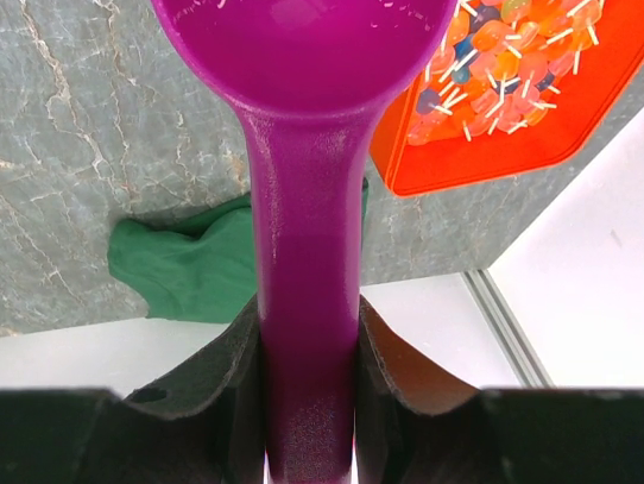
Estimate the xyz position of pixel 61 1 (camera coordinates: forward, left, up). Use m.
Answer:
(0.239, 0.137, 0.126)

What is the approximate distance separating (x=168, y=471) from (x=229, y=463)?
0.02 m

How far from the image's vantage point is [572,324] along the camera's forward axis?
0.61 meters

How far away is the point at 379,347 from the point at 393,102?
0.841 feet

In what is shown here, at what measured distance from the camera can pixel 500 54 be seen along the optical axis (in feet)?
1.15

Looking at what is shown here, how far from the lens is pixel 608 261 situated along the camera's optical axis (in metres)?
0.56

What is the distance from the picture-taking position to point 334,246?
0.10 metres

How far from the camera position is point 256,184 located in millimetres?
99

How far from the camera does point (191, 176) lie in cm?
37.0

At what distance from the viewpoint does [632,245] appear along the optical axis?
0.53m

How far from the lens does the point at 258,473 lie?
0.10m

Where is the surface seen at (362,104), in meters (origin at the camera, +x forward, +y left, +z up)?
(0.089, -0.008, 0.026)

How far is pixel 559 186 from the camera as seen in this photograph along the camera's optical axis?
1.892 feet

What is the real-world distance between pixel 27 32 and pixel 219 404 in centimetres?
26.9

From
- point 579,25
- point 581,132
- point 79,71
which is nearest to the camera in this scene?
point 79,71

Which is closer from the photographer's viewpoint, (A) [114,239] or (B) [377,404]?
(B) [377,404]

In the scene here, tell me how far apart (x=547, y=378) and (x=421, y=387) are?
67.2 cm

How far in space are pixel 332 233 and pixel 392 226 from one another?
43.8 centimetres

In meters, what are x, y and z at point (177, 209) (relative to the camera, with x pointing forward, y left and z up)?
(0.397, 0.124, 0.028)

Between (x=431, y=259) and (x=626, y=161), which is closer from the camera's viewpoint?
(x=626, y=161)

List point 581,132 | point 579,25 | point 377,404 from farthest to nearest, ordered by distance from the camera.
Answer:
point 581,132 → point 579,25 → point 377,404

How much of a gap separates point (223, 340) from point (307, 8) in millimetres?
71

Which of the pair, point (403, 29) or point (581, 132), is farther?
point (581, 132)
